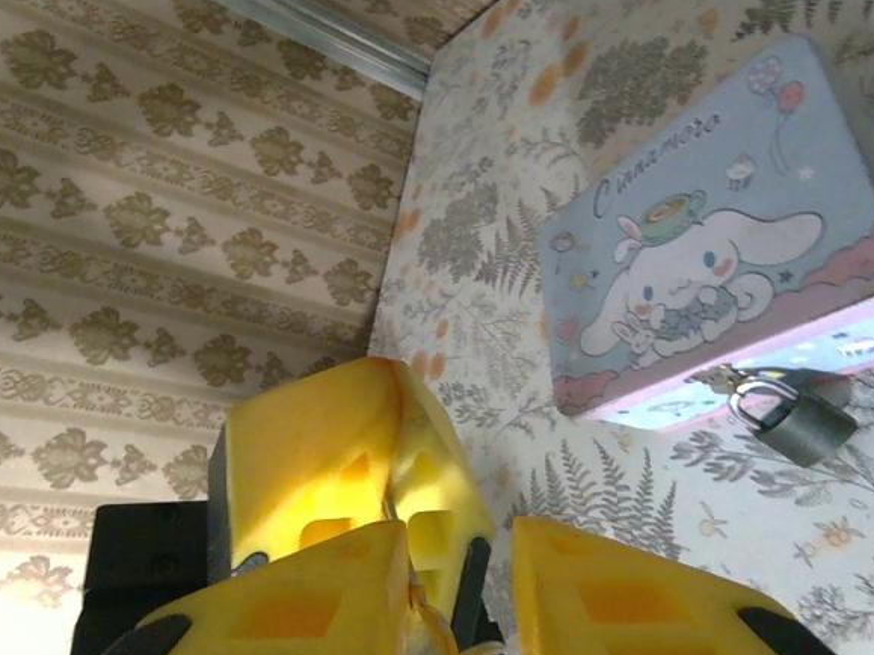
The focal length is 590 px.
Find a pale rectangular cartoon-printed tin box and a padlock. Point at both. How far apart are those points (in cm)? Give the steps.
Pale rectangular cartoon-printed tin box: pixel (758, 239), depth ≈ 24.1 cm
Padlock: pixel (805, 427), depth ≈ 25.6 cm
Gap across the image ≈ 8.6 cm
Depth gap = 25.6 - 24.1 = 1.5 cm
Distance = √(gap across the image² + depth gap²) = √(8.6² + 1.5²) = 8.7 cm
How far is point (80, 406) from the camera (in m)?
0.667
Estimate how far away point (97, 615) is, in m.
0.133
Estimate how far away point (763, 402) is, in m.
0.274
